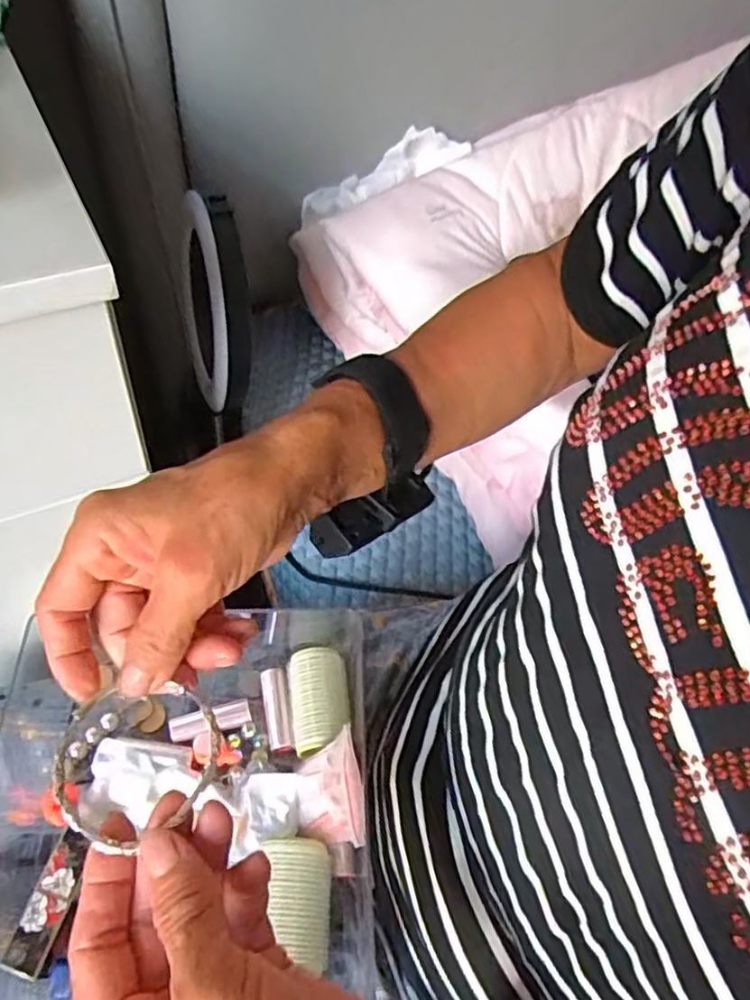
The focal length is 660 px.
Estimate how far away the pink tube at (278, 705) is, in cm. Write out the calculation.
Opposite edges: (272, 667), (281, 754)
True size ≈ 5.6 cm
Size in the image = sqrt((281 - 272)^2 + (754 - 667)^2) = 87 px
Depth = focal length * true size / size in the image = 660 * 5.6 / 87 = 42.5 cm
